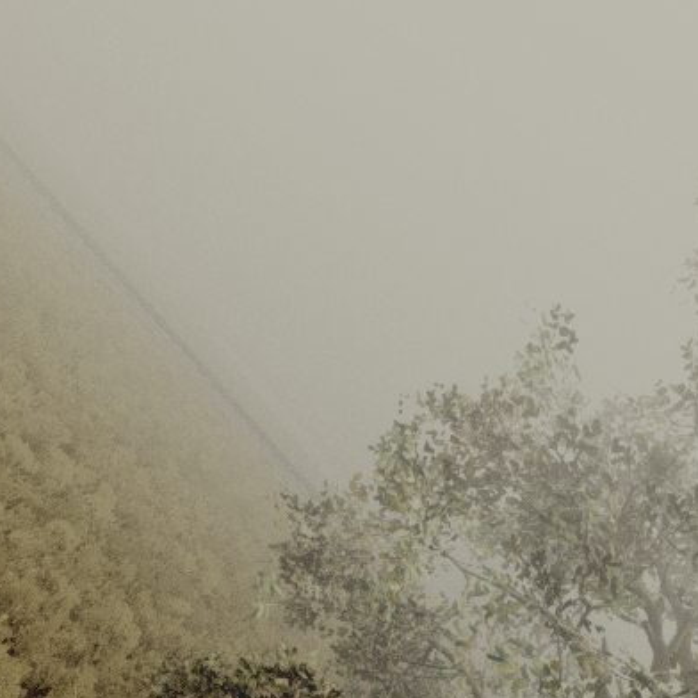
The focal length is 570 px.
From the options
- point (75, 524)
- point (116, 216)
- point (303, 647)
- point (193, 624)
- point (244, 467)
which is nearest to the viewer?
point (75, 524)

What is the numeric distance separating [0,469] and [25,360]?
5.57 m

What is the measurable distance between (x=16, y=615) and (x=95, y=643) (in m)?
1.92

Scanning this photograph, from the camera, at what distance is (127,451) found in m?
13.8

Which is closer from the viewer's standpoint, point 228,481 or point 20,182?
point 228,481

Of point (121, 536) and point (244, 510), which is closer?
point (121, 536)

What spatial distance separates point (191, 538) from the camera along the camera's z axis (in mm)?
14150

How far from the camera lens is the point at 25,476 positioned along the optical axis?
948cm

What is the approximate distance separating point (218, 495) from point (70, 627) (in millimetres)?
10979

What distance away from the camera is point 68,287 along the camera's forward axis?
2141cm

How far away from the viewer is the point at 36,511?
9332mm

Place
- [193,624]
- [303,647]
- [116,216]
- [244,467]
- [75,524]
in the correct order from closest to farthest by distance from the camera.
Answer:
[75,524], [193,624], [303,647], [244,467], [116,216]

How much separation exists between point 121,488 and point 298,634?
630cm

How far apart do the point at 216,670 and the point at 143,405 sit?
12.3 meters

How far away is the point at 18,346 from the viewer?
12.5m

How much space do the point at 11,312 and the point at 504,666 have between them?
46.0 feet

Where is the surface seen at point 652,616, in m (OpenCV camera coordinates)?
(5.02, 4.49, 9.66)

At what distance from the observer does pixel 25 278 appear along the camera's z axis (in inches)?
682

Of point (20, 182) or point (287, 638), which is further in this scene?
point (20, 182)

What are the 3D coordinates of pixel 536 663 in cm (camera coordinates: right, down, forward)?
(224, 381, 690)
